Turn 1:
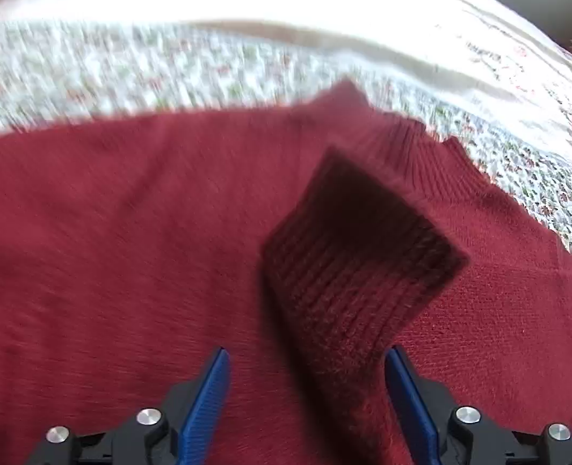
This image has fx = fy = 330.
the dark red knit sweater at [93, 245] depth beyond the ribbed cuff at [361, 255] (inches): 0.9
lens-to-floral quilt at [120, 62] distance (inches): 9.0
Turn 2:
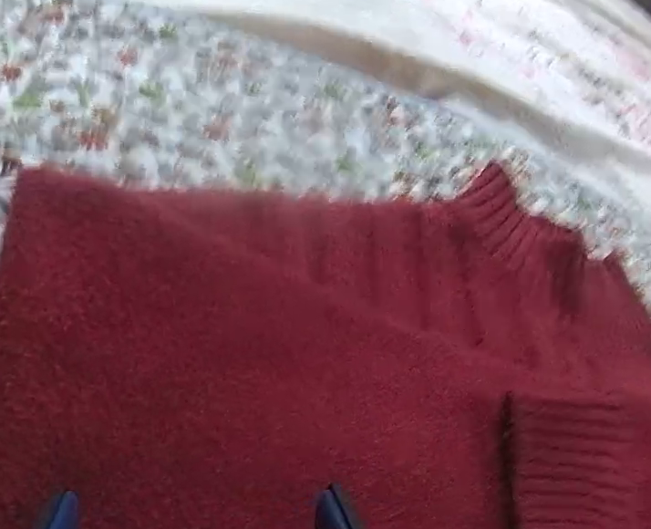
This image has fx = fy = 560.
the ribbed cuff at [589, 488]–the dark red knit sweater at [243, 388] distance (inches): 5.3
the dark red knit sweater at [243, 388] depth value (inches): 6.2
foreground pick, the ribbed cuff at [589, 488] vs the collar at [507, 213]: ribbed cuff
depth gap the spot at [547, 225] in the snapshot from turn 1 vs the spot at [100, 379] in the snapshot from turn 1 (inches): 6.0
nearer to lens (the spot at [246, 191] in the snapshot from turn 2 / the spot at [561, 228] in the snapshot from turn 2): spot at [246, 191] in the snapshot from turn 2
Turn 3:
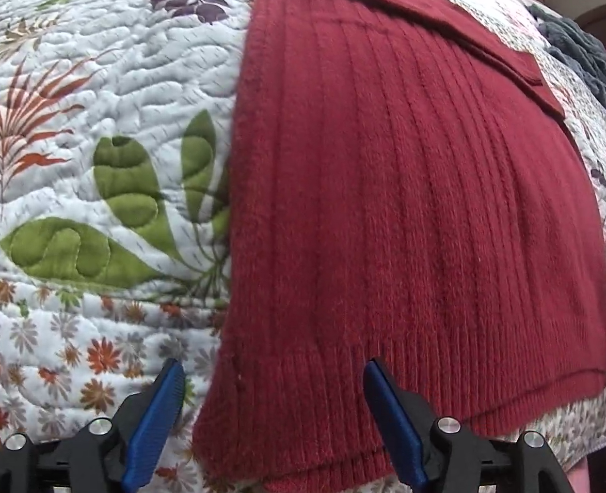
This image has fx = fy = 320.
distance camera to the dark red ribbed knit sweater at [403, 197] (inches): 6.1
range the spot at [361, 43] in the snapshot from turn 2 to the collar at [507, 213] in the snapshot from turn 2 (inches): 5.9
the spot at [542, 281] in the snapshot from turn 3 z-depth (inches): 7.7
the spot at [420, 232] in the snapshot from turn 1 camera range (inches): 4.2
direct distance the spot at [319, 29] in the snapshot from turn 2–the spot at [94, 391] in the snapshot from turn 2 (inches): 11.1
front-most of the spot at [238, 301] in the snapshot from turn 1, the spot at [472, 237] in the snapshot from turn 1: spot at [238, 301] in the snapshot from turn 1
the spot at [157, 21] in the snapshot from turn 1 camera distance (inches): 10.7
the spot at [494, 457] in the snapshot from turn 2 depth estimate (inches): 7.2
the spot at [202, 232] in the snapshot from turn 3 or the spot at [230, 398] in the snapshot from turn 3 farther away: spot at [202, 232] in the snapshot from turn 3
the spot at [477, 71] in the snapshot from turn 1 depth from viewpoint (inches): 15.1
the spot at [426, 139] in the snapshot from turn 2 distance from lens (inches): 12.7
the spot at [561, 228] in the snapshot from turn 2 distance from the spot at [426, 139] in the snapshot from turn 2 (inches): 3.7
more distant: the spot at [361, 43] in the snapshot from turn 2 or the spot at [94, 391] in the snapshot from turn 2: spot at [361, 43] in the snapshot from turn 2
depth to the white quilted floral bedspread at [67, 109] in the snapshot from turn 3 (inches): 4.8
